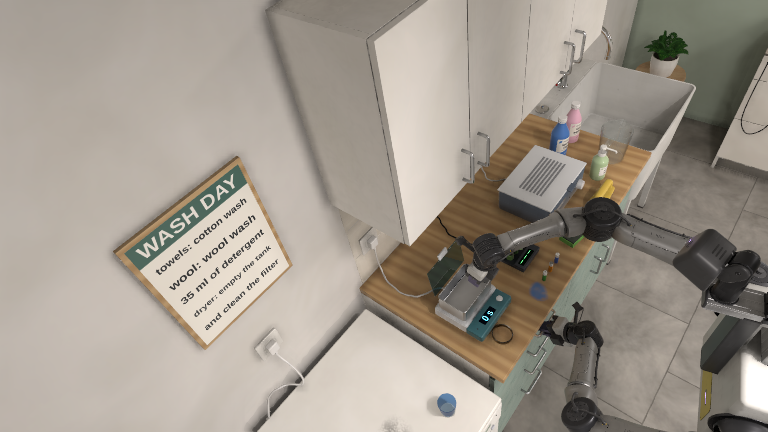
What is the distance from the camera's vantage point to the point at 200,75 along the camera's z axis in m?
0.960

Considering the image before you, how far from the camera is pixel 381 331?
172.6 cm

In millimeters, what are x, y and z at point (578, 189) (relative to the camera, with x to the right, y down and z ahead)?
(781, -106, 1952)

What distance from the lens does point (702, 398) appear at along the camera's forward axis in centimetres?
116.9

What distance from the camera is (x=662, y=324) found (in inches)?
96.93

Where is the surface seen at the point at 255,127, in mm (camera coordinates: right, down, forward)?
(-296, -204, 1119)

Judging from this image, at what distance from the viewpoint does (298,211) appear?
1.358 m

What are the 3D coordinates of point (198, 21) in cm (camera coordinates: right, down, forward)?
(-34.8, -36.5, 91.2)

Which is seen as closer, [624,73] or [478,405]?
[478,405]

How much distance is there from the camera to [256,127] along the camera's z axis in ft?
3.679

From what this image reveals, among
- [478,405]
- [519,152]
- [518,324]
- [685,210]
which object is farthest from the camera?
[685,210]

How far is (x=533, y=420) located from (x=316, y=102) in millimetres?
1861

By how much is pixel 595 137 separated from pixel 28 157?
2034mm

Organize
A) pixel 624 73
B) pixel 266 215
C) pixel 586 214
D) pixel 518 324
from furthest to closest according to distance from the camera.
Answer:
1. pixel 624 73
2. pixel 518 324
3. pixel 586 214
4. pixel 266 215

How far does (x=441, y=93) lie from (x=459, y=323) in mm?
803

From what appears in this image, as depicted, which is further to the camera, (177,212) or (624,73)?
(624,73)

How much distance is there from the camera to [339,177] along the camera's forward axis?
1299 millimetres

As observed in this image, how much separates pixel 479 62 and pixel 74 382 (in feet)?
3.790

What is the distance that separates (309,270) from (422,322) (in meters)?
0.440

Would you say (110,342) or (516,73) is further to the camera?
(516,73)

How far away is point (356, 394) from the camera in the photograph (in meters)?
1.589

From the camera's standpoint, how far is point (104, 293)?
0.990 metres

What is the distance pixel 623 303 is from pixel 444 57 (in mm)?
2052
